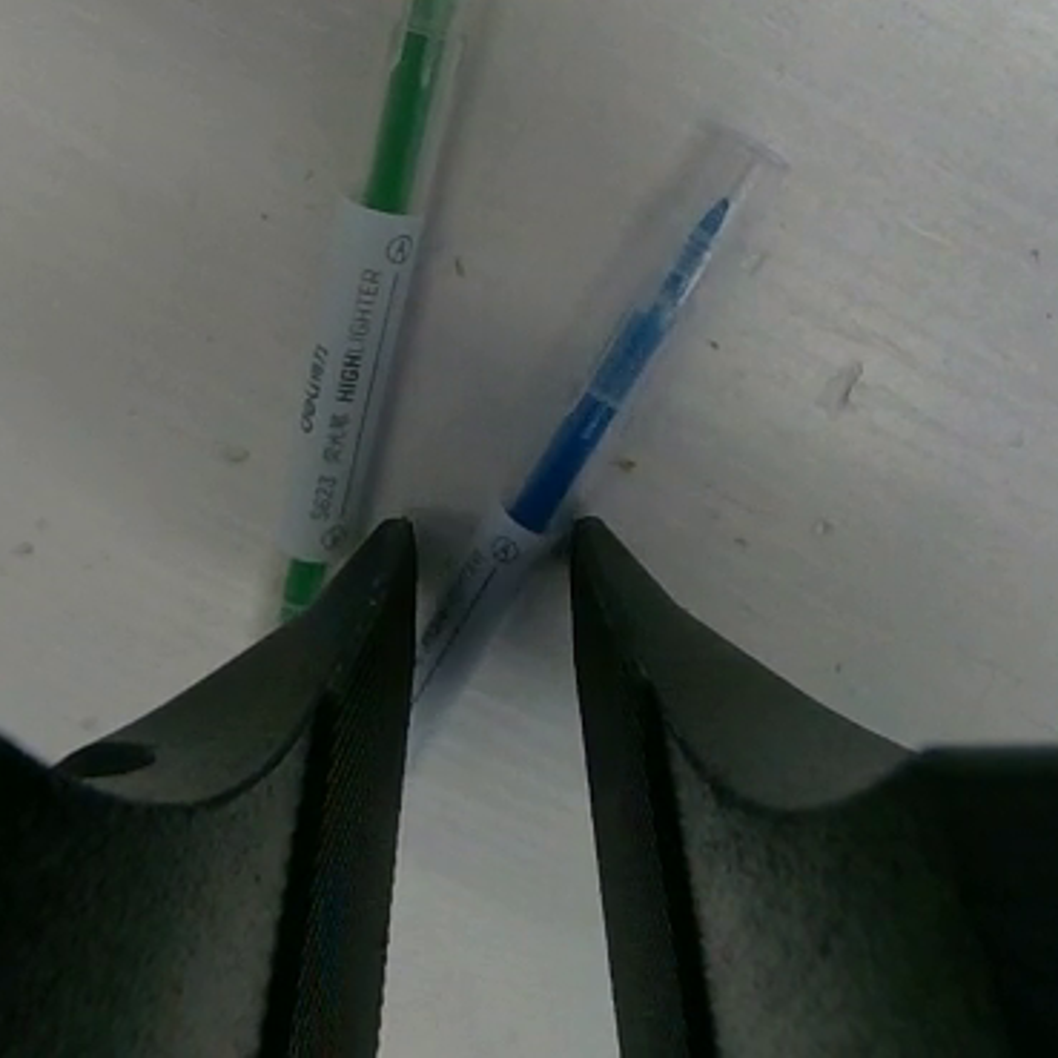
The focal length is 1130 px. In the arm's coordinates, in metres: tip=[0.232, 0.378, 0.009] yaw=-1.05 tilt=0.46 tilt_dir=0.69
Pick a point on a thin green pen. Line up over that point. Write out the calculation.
Thin green pen: at (414, 84)
Spot straight below the gripper: (494, 523)
Gap right in the picture: about -0.007 m
Gap up in the picture: about 0.057 m
Picture right, in the arm's axes = (cos(yaw), sin(yaw)) = (cos(-1.05), sin(-1.05)) = (0.498, -0.867)
Picture up, in the arm's axes = (-sin(yaw), cos(yaw)) = (0.867, 0.498)
Move = gap right * picture right + gap up * picture up = -0.007 * (0.498, -0.867) + 0.057 * (0.867, 0.498) = (0.046, 0.034) m
New position = tip + move = (0.232, 0.378) + (0.046, 0.034) = (0.278, 0.412) m
Distance to move = sqrt(0.046^2 + 0.034^2) = 0.057 m
Lined up before the move (within 0.02 m)? 0.057 >= 0.02, so no
